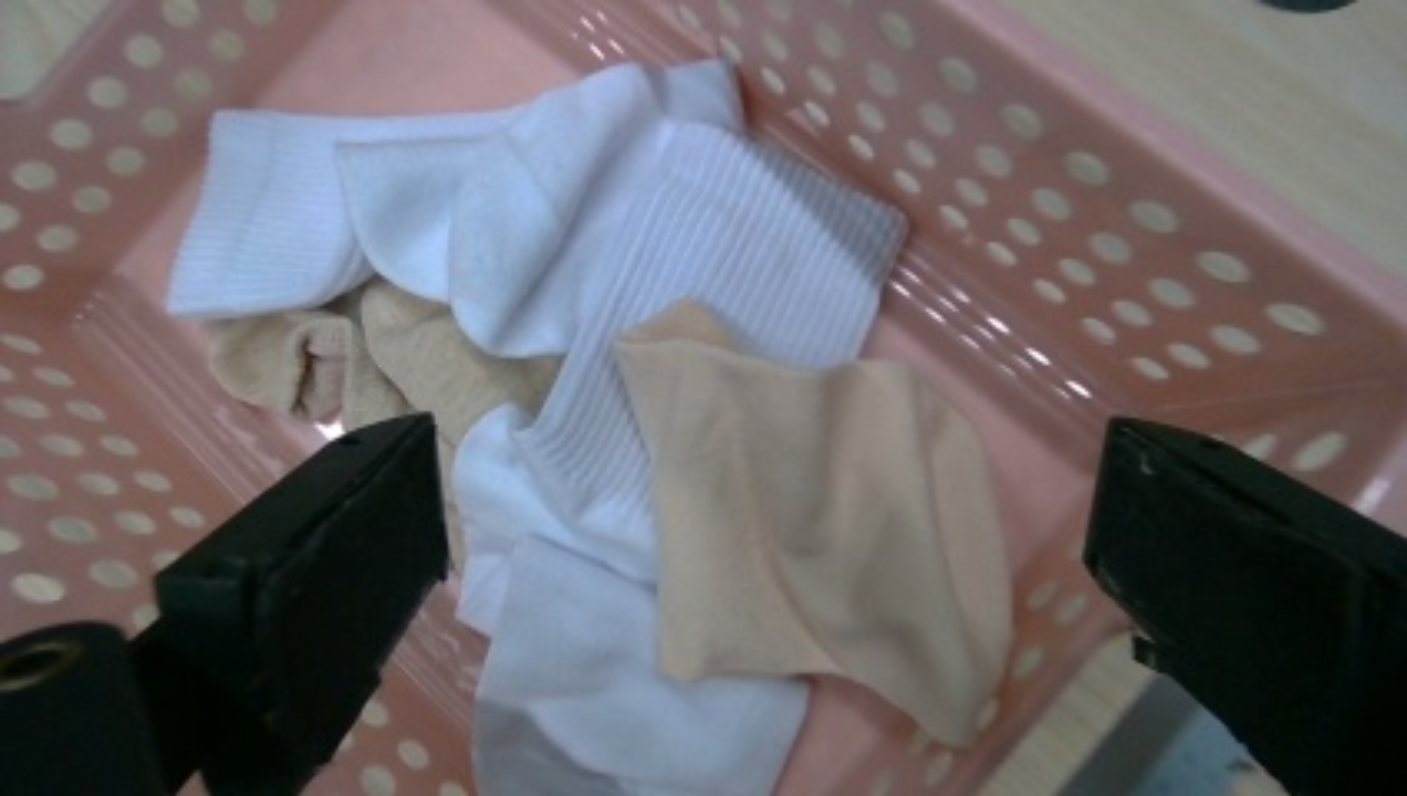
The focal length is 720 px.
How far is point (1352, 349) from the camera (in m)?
0.123
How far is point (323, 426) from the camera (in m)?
0.215
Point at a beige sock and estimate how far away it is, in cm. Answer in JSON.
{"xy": [834, 548], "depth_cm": 16.1}
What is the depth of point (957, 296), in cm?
19.9
